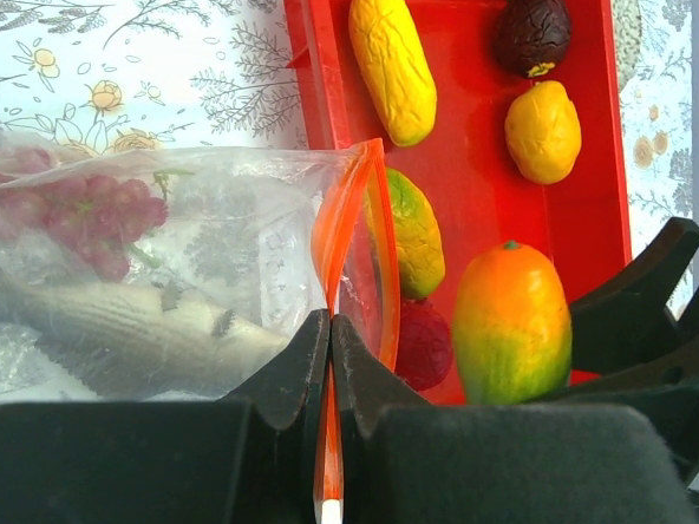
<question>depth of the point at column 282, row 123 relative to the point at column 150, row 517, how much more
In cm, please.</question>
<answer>32.2 centimetres.</answer>
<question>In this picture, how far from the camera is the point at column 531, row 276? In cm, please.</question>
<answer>22.7 centimetres.</answer>
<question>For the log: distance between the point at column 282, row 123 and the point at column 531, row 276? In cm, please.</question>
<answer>21.6 centimetres.</answer>
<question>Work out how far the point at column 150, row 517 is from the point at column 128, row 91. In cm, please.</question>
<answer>32.6 centimetres.</answer>
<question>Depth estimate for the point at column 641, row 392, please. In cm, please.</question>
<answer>20.1 centimetres.</answer>
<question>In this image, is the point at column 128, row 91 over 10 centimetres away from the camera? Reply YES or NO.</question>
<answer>YES.</answer>
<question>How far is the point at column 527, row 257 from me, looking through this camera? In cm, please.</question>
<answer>23.1 centimetres.</answer>
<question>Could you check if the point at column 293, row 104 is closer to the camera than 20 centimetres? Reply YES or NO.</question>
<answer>NO.</answer>
